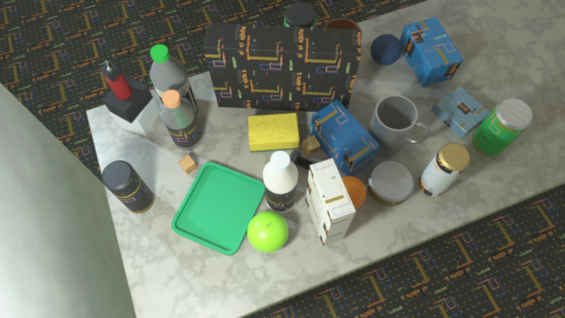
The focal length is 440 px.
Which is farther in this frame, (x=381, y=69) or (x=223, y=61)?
(x=381, y=69)

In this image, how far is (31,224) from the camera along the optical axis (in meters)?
0.71

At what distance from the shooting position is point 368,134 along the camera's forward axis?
81.6cm

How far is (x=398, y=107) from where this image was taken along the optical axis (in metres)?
0.84

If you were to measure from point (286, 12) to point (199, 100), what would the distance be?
0.852 feet

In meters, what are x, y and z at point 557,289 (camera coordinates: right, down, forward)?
(0.928, 0.441, 1.473)

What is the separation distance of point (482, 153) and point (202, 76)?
0.61m

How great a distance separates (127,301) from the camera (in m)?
1.07

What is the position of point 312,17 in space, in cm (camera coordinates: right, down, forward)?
(5.8, -27.4, 84.8)

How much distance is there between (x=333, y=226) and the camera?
690 millimetres

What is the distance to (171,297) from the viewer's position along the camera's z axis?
76.7cm

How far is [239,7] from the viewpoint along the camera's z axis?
2.01 meters

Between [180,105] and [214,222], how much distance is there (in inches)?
8.85

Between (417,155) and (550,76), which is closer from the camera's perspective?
(417,155)

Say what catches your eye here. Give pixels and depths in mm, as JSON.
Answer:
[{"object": "cylinder", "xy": [120, 87], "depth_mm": 786}, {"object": "can", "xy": [127, 186], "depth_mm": 721}, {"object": "cube", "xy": [311, 146], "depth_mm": 862}]

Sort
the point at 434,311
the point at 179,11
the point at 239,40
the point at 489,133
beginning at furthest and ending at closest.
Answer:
the point at 179,11, the point at 434,311, the point at 489,133, the point at 239,40

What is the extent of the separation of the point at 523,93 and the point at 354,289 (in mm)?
837

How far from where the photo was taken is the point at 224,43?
757 millimetres
